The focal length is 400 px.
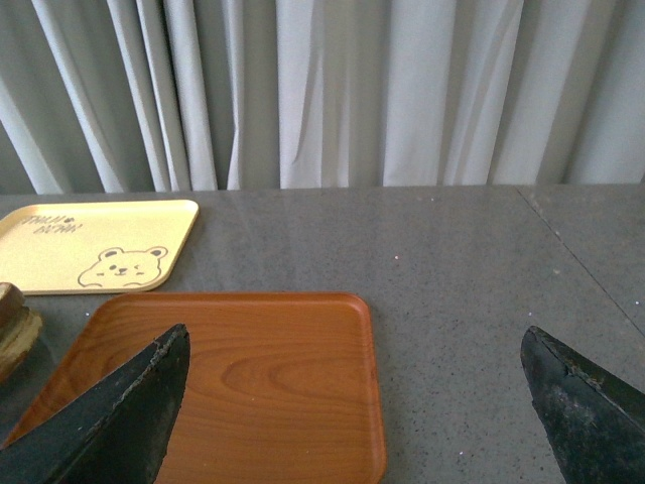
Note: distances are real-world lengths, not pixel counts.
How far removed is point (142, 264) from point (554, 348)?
20.92 inches

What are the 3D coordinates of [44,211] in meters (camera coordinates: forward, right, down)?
(0.659, -0.461, -0.059)

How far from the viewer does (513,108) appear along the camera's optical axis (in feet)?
2.08

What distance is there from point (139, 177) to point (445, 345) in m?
0.60

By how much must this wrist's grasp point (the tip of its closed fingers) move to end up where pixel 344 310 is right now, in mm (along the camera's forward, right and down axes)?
(352, 16, 48)

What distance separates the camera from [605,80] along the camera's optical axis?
0.63 meters

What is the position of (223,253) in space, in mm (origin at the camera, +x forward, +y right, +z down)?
(553, -137, 9)

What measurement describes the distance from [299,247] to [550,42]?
0.47 metres

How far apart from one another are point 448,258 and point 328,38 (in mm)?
352

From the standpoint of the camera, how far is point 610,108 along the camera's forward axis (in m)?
0.65

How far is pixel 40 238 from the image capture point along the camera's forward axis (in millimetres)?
593

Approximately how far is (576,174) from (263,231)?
1.894 ft

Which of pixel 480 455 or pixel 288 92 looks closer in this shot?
pixel 480 455

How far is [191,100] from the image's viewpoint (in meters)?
0.62

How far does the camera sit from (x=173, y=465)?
0.31 m

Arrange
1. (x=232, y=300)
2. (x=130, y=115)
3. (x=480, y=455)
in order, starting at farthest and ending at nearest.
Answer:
1. (x=130, y=115)
2. (x=232, y=300)
3. (x=480, y=455)

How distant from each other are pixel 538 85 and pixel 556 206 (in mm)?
194

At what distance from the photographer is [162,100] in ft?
2.04

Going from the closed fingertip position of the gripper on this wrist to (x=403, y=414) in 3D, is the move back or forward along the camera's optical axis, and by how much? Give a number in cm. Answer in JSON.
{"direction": "forward", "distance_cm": 24.5}

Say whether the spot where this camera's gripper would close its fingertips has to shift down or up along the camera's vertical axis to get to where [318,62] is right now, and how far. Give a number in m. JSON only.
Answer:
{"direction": "up", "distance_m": 0.291}

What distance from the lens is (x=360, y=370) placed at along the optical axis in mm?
383

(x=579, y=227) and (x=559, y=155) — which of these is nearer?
(x=579, y=227)

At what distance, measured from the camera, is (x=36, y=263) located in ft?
1.77

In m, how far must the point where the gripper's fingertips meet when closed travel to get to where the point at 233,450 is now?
0.27

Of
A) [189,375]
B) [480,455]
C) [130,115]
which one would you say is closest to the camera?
[480,455]

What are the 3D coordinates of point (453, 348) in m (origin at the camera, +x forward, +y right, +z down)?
(0.407, 0.132, 0.103)

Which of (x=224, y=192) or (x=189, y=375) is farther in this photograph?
(x=224, y=192)
